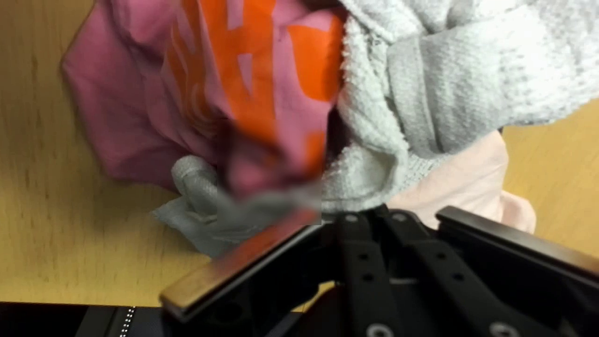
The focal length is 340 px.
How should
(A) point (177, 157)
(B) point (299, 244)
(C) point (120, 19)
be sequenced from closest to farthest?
1. (B) point (299, 244)
2. (C) point (120, 19)
3. (A) point (177, 157)

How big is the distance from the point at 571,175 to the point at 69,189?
0.471 meters

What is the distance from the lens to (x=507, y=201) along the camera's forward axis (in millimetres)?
309

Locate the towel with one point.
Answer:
(449, 84)

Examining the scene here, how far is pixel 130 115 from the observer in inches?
9.98

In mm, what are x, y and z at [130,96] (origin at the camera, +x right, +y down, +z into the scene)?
(-121, -52, 246)

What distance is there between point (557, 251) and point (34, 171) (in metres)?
0.346

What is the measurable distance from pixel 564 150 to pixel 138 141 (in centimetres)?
38.2

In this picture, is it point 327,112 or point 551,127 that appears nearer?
point 327,112

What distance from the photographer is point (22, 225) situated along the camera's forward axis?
30.5cm

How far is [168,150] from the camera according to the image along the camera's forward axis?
266 millimetres

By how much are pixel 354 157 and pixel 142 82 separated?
0.584 ft

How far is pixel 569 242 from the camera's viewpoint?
0.385 m

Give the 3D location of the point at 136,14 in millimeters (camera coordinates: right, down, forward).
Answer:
(-101, -97, 214)

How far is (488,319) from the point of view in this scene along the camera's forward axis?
0.072 metres

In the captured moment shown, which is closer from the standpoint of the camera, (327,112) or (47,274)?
(327,112)

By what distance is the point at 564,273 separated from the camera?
0.317ft

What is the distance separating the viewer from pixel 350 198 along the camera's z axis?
0.135 m
